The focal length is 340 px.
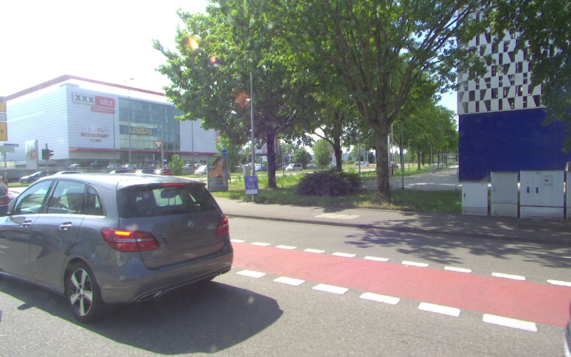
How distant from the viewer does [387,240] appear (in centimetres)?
821

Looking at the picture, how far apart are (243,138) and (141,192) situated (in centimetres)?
1948

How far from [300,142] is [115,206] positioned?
2562 centimetres

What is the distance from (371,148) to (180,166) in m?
41.0

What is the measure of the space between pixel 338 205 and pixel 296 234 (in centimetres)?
554

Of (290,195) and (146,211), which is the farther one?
(290,195)

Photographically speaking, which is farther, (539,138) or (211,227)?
(539,138)

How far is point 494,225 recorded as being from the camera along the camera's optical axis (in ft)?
31.1

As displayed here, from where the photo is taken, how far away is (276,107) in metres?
20.1

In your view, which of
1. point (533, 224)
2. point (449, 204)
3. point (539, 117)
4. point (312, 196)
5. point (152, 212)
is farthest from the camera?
point (539, 117)

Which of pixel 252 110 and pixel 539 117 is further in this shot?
pixel 539 117

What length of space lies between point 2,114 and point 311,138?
21366mm

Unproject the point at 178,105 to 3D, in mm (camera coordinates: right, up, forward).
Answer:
(-6636, 4365, 21423)

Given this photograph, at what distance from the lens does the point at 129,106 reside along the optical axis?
43.4 m

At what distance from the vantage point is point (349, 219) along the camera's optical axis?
11.4 meters

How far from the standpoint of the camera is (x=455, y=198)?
14.8 m

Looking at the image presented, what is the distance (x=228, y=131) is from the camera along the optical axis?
23163 mm

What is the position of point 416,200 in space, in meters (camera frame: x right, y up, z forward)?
(5.45, -0.88, 13.87)

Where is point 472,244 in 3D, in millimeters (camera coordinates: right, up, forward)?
(4393, -1485, 7751)

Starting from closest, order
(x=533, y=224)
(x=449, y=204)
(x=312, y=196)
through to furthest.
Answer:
(x=533, y=224) < (x=449, y=204) < (x=312, y=196)

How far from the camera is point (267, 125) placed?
67.8 feet

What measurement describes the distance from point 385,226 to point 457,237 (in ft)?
6.72

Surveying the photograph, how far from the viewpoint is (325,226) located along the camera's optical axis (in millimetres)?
10699
